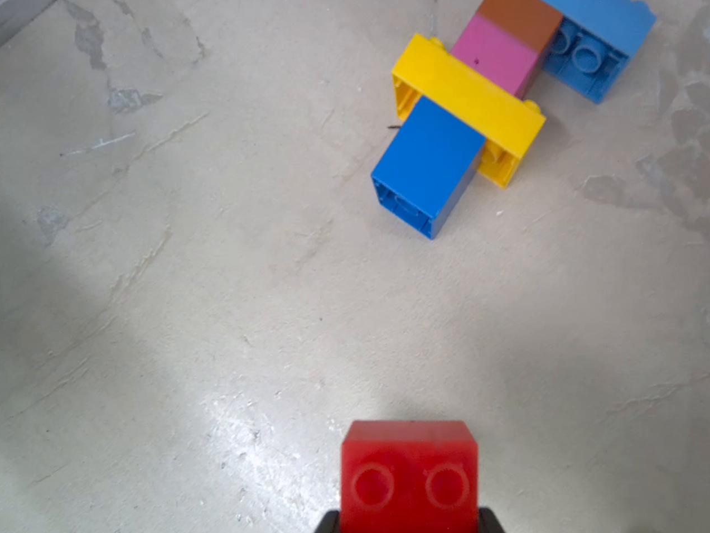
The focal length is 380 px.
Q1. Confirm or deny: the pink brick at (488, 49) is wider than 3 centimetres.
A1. no

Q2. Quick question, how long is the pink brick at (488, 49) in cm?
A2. ~3.4 centimetres

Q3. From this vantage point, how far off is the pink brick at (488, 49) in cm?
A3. ~15.4 centimetres

